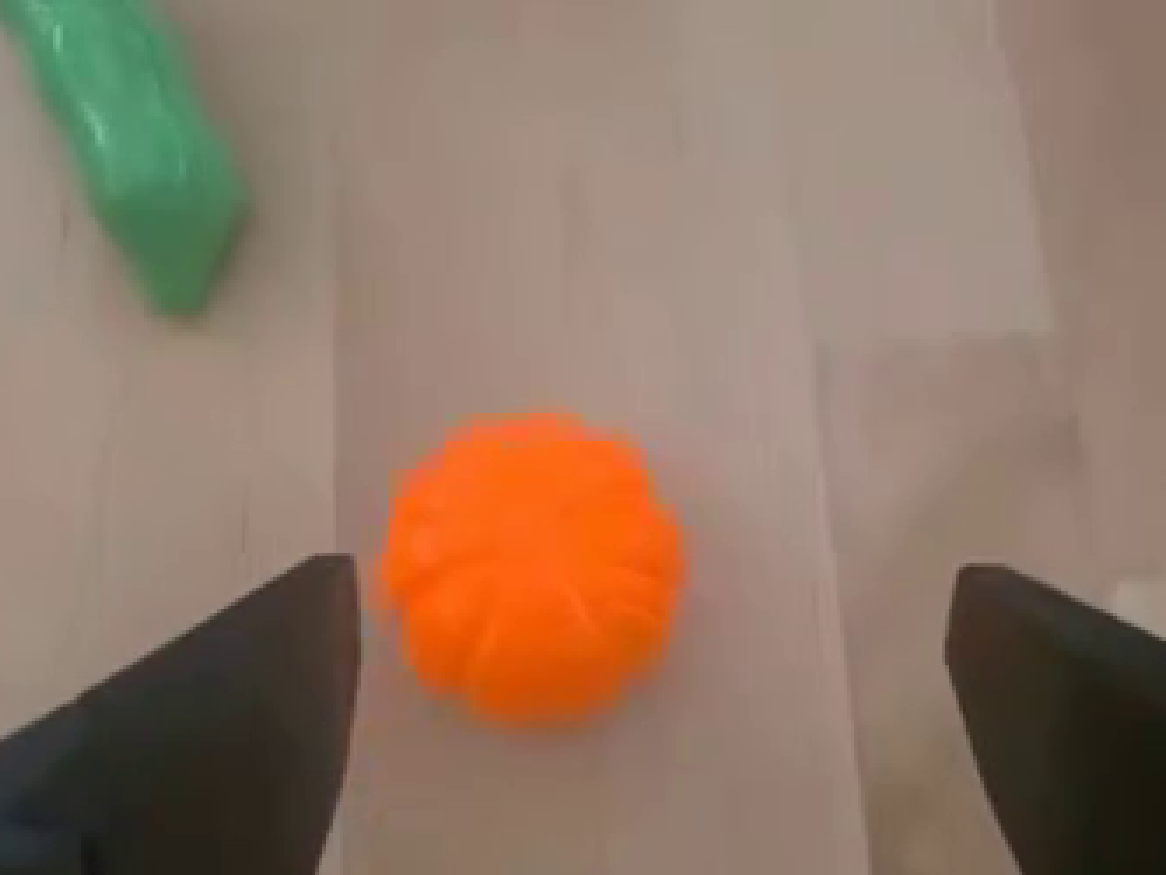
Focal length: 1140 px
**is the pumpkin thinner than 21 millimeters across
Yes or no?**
No

